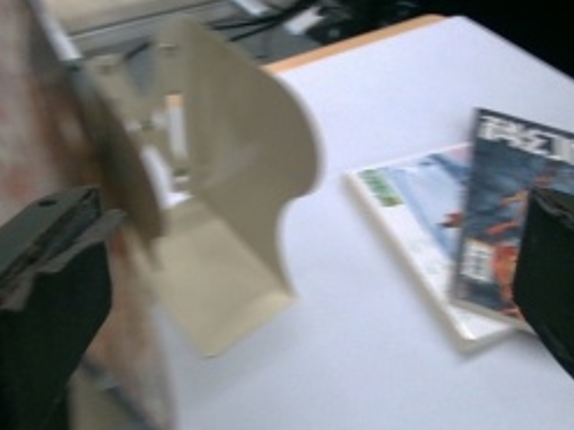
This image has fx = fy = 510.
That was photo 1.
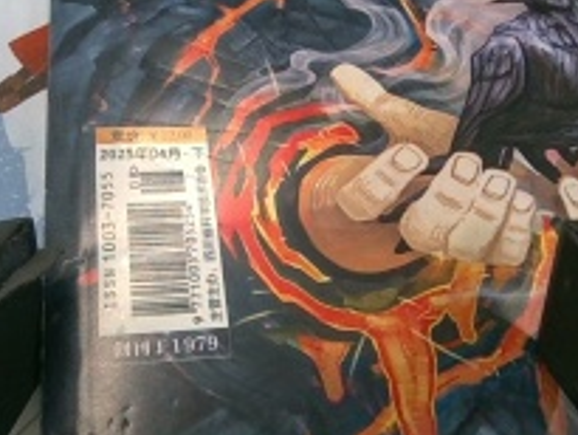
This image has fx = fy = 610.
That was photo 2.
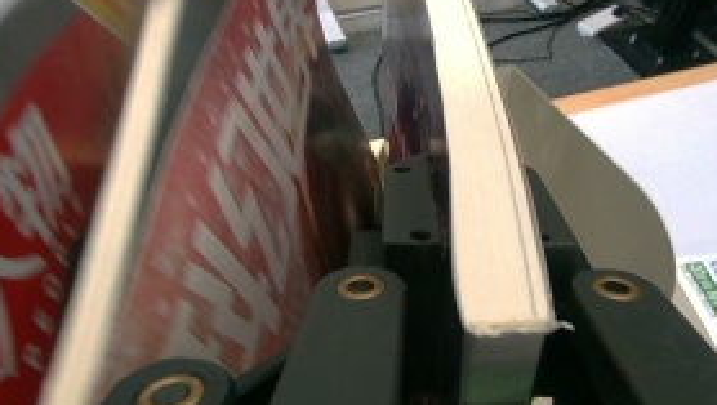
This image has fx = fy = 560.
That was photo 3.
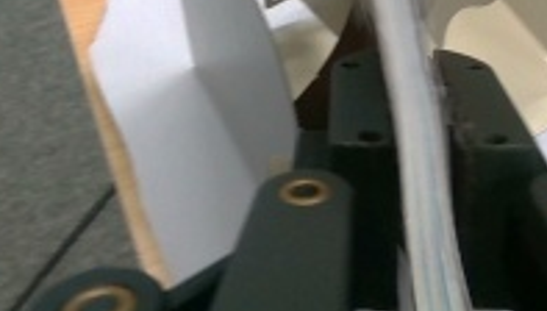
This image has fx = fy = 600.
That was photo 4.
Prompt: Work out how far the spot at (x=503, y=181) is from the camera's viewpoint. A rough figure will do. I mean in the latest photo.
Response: Approximately 8 centimeters

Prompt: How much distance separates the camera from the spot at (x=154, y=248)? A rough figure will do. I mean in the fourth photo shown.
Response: Approximately 33 centimeters

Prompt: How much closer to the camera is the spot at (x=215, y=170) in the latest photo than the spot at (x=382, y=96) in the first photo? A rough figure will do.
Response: 24 centimeters

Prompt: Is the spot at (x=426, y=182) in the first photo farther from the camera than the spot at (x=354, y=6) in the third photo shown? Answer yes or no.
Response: No

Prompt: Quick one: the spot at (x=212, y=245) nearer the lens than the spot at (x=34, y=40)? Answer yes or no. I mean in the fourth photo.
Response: Yes

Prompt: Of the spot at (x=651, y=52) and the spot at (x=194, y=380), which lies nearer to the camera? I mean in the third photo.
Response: The spot at (x=194, y=380)

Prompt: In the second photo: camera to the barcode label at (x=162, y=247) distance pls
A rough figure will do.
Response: Approximately 9 centimeters

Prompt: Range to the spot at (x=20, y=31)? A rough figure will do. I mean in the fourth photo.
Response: Approximately 120 centimeters

